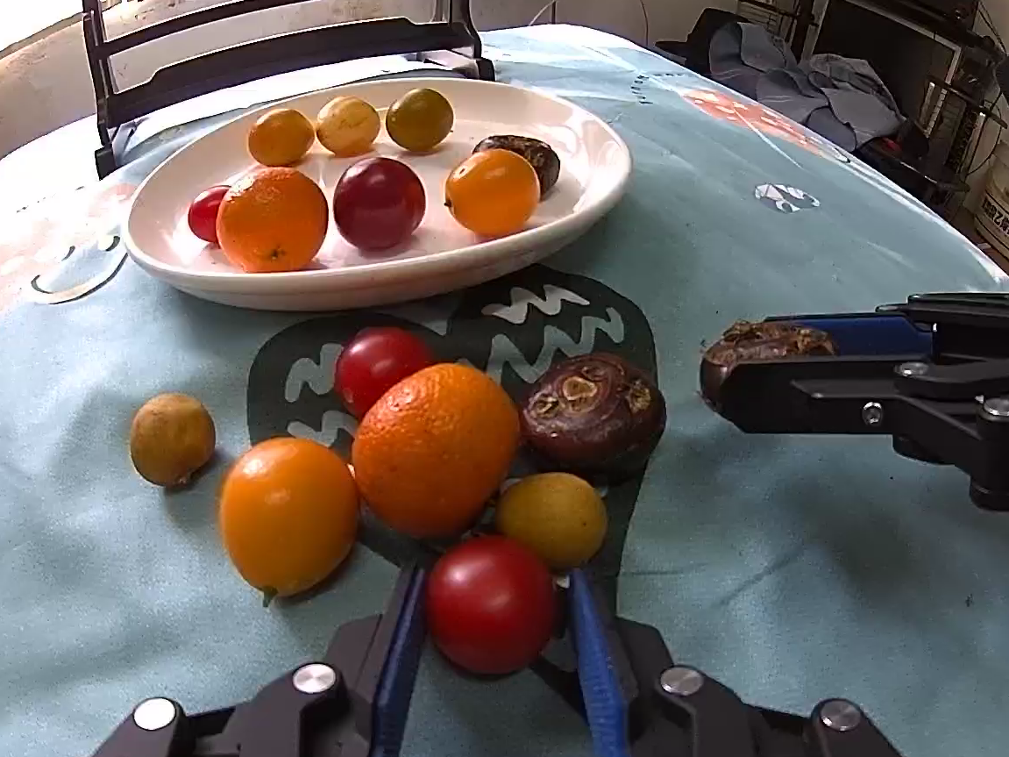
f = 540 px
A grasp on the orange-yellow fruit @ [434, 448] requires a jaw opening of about 35mm.
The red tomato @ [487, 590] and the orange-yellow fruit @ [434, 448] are 33mm apart.
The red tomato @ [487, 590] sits 109mm from the camera.
